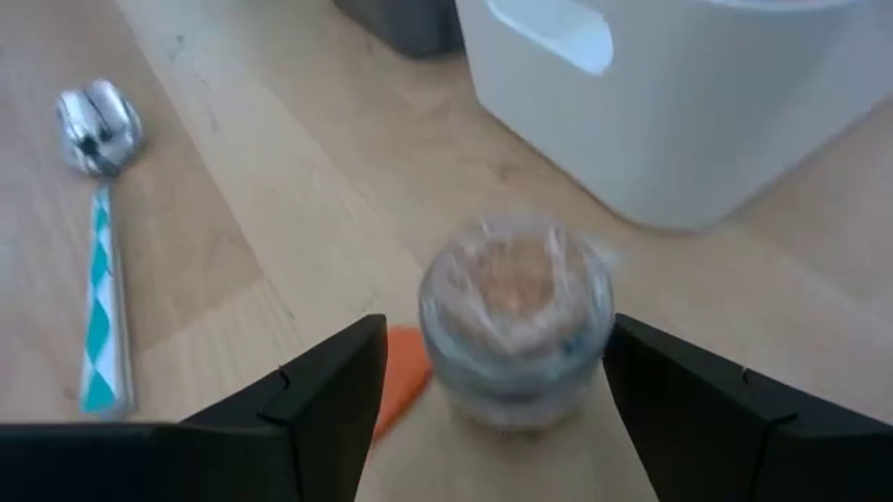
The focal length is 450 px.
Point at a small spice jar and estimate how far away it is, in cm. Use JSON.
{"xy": [516, 324], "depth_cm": 8.0}
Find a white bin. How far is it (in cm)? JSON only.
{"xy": [698, 96], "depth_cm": 10.4}
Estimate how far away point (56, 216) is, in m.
0.196
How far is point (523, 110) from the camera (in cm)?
17.1
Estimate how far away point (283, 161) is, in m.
0.198
